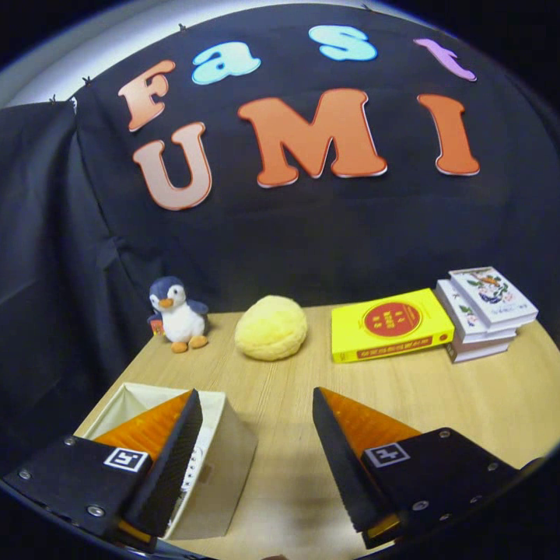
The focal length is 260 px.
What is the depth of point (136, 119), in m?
0.648
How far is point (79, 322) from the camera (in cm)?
84.2
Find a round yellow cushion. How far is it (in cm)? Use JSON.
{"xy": [271, 327], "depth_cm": 51.5}
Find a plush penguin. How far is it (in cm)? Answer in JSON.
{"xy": [176, 313], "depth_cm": 64.5}
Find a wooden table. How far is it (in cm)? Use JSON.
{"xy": [448, 404], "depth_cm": 30.7}
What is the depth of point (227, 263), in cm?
84.0
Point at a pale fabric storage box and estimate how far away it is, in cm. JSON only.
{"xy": [222, 460], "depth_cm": 22.9}
